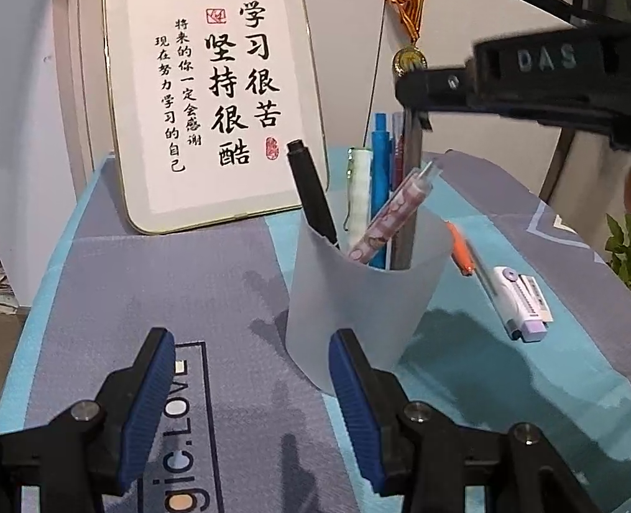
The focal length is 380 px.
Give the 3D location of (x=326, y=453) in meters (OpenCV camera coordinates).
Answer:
(0.009, 0.100, 0.176)

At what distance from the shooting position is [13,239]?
59.9 cm

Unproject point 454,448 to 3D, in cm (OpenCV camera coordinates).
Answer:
(3.0, 3.9, 6.8)

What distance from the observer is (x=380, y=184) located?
0.647 feet

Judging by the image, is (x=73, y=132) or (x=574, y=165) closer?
(x=73, y=132)

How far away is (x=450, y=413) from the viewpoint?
0.673 ft

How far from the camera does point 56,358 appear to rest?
0.183 meters

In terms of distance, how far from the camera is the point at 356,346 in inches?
4.29

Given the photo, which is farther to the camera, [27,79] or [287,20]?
[27,79]

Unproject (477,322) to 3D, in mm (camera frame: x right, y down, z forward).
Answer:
(126, 51, 272)

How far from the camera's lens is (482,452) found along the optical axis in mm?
71

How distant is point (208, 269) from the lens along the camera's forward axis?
10.74 inches

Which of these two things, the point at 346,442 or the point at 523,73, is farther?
the point at 346,442

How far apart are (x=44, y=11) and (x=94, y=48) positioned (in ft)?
0.384

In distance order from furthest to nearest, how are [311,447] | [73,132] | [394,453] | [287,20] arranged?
[73,132] → [287,20] → [311,447] → [394,453]

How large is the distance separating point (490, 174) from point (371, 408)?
53.2 cm

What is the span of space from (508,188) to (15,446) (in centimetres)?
57.1

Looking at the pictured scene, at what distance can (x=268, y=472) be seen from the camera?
0.532 ft

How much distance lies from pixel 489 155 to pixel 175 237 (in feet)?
2.429

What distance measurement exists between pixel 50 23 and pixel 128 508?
618mm

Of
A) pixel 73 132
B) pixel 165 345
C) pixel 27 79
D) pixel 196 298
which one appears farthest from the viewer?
pixel 73 132

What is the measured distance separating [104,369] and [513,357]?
272 mm

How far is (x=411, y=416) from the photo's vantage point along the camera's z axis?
0.079 m
